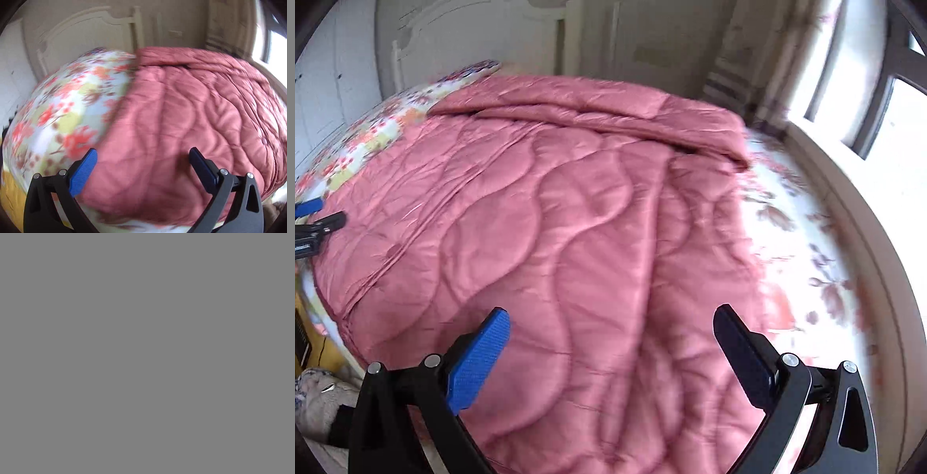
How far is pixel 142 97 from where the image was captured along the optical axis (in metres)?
0.201

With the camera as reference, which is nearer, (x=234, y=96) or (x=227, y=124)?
(x=227, y=124)

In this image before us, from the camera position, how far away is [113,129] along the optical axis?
0.156 metres

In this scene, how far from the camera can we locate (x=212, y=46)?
0.685 meters

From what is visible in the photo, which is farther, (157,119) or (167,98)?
(167,98)

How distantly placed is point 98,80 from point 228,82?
15.12 inches

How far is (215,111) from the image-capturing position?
164 millimetres

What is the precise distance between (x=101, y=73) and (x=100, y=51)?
0.704 meters

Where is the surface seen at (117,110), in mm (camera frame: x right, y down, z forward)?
(-53, -14, 222)

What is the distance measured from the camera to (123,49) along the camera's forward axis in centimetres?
102.2

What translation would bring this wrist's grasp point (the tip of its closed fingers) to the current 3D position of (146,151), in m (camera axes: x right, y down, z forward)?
(0.005, 0.007, 0.002)

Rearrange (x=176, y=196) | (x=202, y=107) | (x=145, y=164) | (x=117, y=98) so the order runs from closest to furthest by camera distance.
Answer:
(x=176, y=196), (x=145, y=164), (x=202, y=107), (x=117, y=98)

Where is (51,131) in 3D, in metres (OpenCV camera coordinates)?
(-0.189, 0.027, 0.170)

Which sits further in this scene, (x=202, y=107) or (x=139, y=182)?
(x=202, y=107)

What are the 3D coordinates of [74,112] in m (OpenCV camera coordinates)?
(-0.152, -0.012, 0.209)

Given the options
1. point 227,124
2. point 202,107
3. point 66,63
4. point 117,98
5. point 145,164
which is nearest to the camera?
point 145,164

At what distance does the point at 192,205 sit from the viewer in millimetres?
79

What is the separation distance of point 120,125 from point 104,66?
32.6 centimetres

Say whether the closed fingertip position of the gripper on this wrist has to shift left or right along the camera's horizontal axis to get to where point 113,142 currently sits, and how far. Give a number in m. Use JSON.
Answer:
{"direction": "left", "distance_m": 0.039}

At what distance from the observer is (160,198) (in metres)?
0.092

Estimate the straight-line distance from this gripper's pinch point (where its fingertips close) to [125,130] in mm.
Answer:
39

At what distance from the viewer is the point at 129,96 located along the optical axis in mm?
206

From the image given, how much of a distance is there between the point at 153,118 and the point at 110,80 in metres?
0.224

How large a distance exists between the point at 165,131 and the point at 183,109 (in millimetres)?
55

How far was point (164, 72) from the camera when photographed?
269mm

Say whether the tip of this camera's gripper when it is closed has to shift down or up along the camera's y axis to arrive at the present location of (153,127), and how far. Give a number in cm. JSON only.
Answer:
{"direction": "up", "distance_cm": 2.2}

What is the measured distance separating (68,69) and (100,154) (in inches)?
16.02
